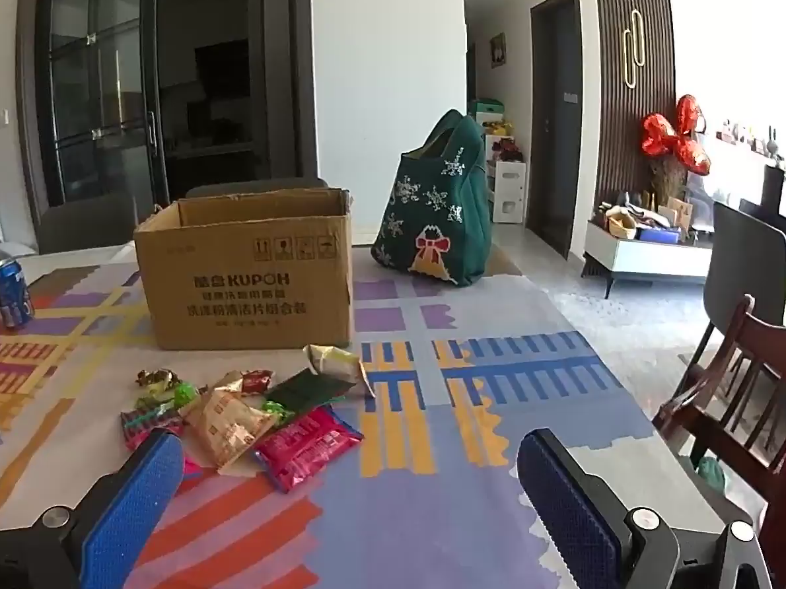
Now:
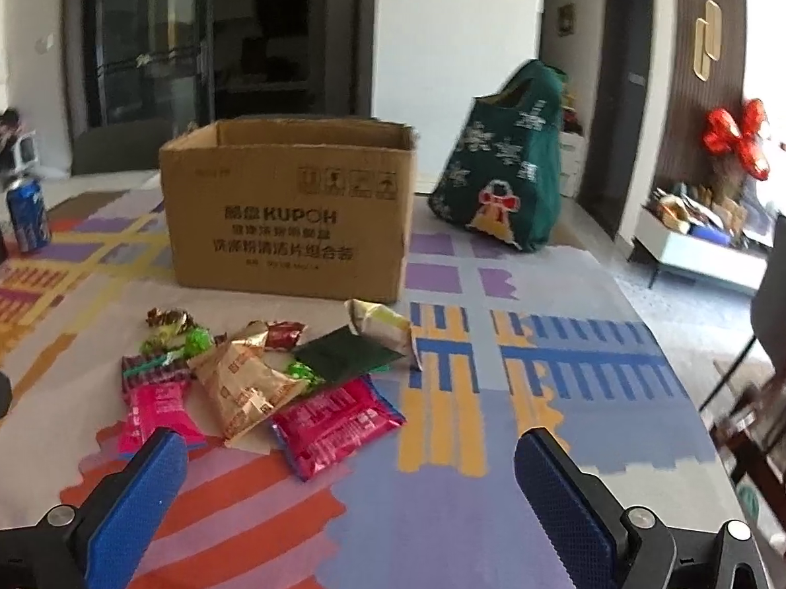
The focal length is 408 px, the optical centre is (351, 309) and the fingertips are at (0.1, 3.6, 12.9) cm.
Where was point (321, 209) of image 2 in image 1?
[275, 273]
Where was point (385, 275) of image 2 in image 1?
[334, 322]
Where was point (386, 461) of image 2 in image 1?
[351, 470]
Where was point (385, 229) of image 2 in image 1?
[330, 284]
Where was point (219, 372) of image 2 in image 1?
[206, 414]
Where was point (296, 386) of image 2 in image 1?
[270, 419]
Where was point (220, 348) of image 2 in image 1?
[205, 396]
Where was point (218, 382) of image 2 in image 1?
[207, 422]
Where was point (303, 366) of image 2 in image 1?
[275, 404]
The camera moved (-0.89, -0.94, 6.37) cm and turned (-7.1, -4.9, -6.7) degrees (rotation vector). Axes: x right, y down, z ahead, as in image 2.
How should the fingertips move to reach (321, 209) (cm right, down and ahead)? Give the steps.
Same point in image 1: (275, 273)
Lens distortion: small
Corrected for the turn = (275, 273) rotated by (7.1, 4.9, 6.7) degrees = (317, 215)
Shift in y = 215 - 209 = 6 px, too small to triangulate
Estimated depth ≈ 34.1 cm
Right of the camera ≈ -2.6 cm
Down from the camera ≈ -8.6 cm
Offset = (right, down, depth) - fingertips = (-2.6, -8.6, 34.1) - (0.1, 3.6, 12.9) = (-2.7, -12.2, 21.2) cm
Is that point where the fingertips would close? no
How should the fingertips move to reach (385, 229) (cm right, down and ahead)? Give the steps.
Same point in image 1: (330, 284)
Lens distortion: small
Corrected for the turn = (330, 284) rotated by (7.1, 4.9, 6.7) degrees = (371, 232)
Shift in x = 371 - 385 = -14 px
Pixels from centre = 371 - 351 = 20 px
Depth = (focal length * move right - pixels from centre * move ahead) / shift = (408 * (-0.89) - 20 * 6.37) / (-14) = (-363.12 - 127.4) / (-14) = -490.52 / (-14) = 35.0 cm
Right of the camera = (x - centre x) * depth / focal length = (385 - 351) * 35.0 / 408 = 2.9 cm
Down from the camera = (y - centre y) * depth / focal length = (229 - 309) * 35.0 / 408 = -6.9 cm
Offset = (right, down, depth) - fingertips = (2.9, -6.9, 35.0) - (0.1, 3.6, 12.9) = (2.8, -10.5, 22.1) cm
Is that point where the fingertips would close? no
